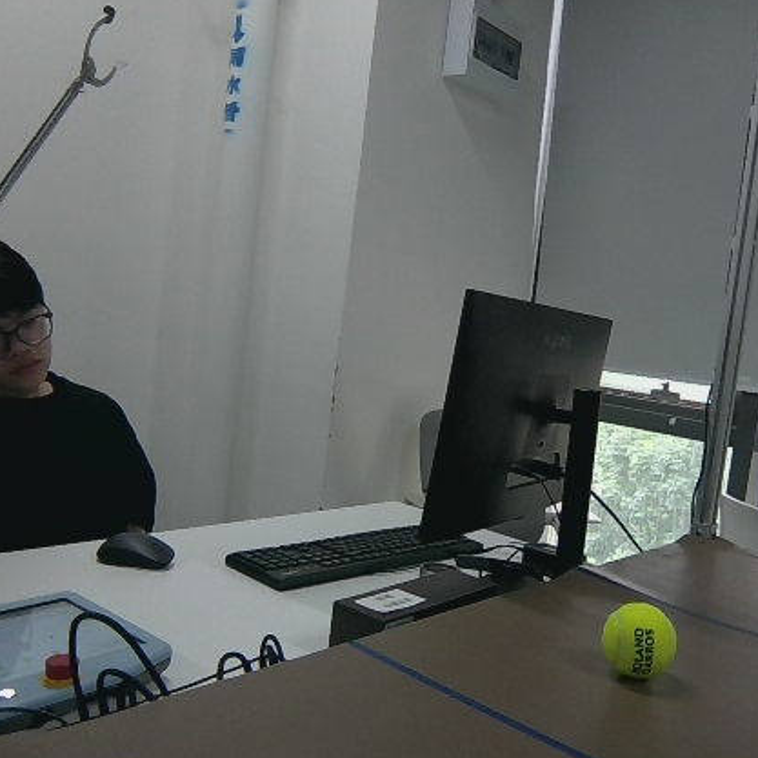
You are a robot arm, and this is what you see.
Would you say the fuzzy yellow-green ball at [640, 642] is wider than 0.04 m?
Yes.
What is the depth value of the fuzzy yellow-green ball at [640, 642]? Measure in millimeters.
It's about 771 mm away.
